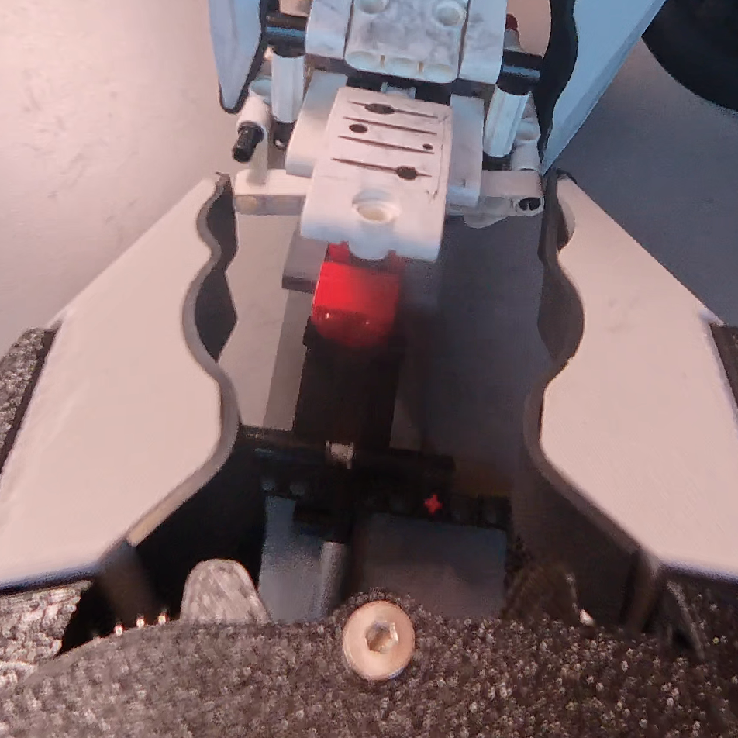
Q: Depth order question: does the surface at [290, 481] come after the surface at [588, 372] going away from the camera? Answer in JSON.
A: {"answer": true}
Q: the surface at [179, 385] further than 40 millimeters from cam
Answer in JSON.
A: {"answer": true}
Q: The surface at [384, 56] — depth (mm)? Answer in JSON.
A: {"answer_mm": 115}
Q: Can you measure the surface at [129, 505] to the surface at [588, 372] (mm)? Answer in JSON.
A: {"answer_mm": 58}
Q: Which object has the greater depth, the surface at [129, 505] or the surface at [337, 56]? Answer in JSON.
A: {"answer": "surface at [337, 56]"}
Q: How far is the surface at [337, 56] from the surface at [208, 236] (mm)? Answer in JSON.
A: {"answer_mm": 46}
Q: camera to the surface at [208, 236] distance pls
Measure in mm. Answer in JSON.
A: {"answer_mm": 110}
Q: Could you tell me how far apart the surface at [290, 481] and the surface at [179, 385] really are (mm)? Answer in JSON.
A: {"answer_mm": 77}
